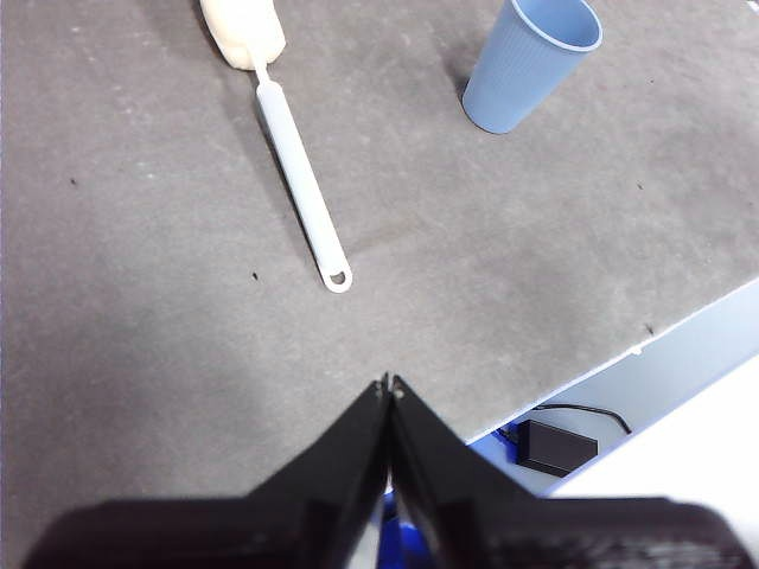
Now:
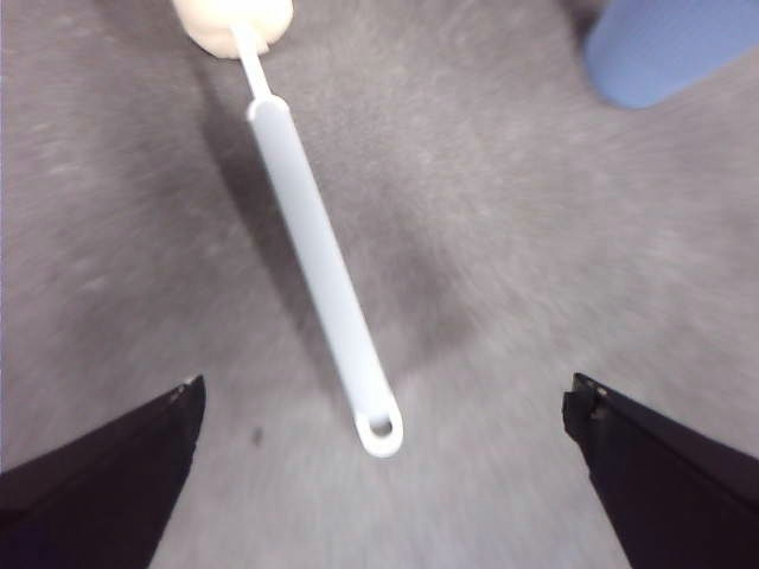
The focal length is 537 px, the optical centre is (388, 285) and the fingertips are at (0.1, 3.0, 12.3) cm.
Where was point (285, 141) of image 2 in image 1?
[280, 105]
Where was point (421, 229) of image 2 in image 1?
[363, 177]
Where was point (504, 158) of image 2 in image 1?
[414, 147]
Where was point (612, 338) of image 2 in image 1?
[483, 251]
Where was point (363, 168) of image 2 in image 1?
[325, 140]
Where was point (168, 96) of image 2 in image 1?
[200, 83]
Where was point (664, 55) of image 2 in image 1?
[507, 89]
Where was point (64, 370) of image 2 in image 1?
[129, 219]
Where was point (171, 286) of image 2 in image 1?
[200, 184]
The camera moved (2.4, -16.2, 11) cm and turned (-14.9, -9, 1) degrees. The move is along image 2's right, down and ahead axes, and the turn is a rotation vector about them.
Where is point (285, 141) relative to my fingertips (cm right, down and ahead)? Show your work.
Same point in image 1: (280, 105)
Lens distortion: small
Without the rotation = (280, 105) rotated by (14.9, 9, -1) degrees = (353, -62)
Disparity in y = -62 - 141 = -203 px
Pixels from centre = -62 - 285 = -347 px
Depth = (focal length × move down - pixels from centre × move ahead) / disparity = (537 × (-16.2) - (-347) × 11) / (-203) = (-8699.4 - (-3817)) / (-203) = -4882.4 / (-203) = 24.1 cm
Right of the camera = (x - centre x) × depth / focal length = (285 - 388) × 24.1 / 537 = -4.6 cm
Down from the camera = (y - centre y) × depth / focal length = (141 - 285) × 24.1 / 537 = -6.5 cm
Offset = (right, down, depth) - fingertips = (-4.6, -6.5, 24.1) - (0.1, 3.0, 12.3) = (-4.7, -9.5, 11.8) cm
Would closing now pinch that exact spot? no
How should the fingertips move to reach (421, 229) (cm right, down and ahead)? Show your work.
Same point in image 1: (363, 177)
Lens distortion: small
Without the rotation = (363, 177) rotated by (14.9, 9, -1) degrees = (446, 18)
Disparity in y = 18 - 229 = -211 px
Pixels from centre = 18 - 285 = -267 px
Depth = (focal length × move down - pixels from centre × move ahead) / disparity = (537 × (-16.2) - (-267) × 11) / (-211) = (-8699.4 - (-2937)) / (-211) = -5762.4 / (-211) = 27.3 cm
Right of the camera = (x - centre x) × depth / focal length = (421 - 388) × 27.3 / 537 = 1.7 cm
Down from the camera = (y - centre y) × depth / focal length = (229 - 285) × 27.3 / 537 = -2.8 cm
Offset = (right, down, depth) - fingertips = (1.7, -2.8, 27.3) - (0.1, 3.0, 12.3) = (1.6, -5.8, 15.0) cm
Would closing now pinch that exact spot? no
